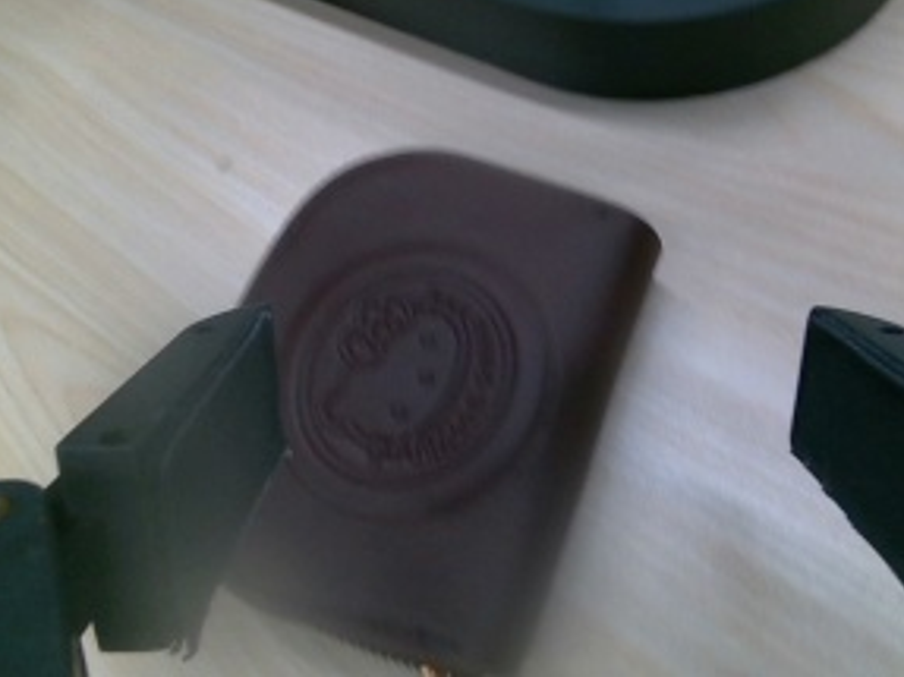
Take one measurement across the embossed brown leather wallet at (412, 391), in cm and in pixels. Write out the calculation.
Real size ≈ 10.3 cm
Opposite edges: (333, 630), (487, 167)
Size in pixels = √((487 − 333)² + (630 − 167)²) = 488 px
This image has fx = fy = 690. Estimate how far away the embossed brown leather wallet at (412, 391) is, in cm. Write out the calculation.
Depth = focal length × real size / size in pixels = 690 × 10.3 / 488 = 14.6 cm
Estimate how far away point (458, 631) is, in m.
0.119
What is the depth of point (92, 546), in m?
0.065
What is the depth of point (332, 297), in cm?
15.5
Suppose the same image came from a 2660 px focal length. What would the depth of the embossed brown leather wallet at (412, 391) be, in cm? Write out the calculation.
Depth = focal length × real size / size in pixels = 2660 × 10.3 / 488 = 56.1 cm
